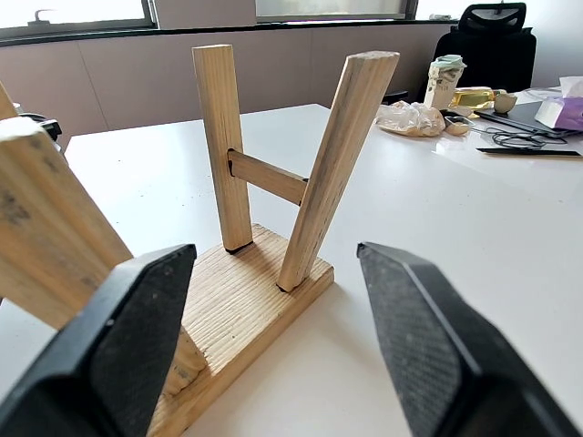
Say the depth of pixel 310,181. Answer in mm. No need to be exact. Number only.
185
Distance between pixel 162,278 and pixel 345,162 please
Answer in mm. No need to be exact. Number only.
131
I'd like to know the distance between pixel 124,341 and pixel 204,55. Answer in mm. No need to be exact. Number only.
210
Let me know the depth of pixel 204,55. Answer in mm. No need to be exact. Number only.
202
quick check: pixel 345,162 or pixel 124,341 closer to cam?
pixel 124,341
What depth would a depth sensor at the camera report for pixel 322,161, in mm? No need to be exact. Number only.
170
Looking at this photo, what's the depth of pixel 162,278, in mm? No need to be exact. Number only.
80
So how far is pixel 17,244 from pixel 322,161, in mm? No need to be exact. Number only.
144
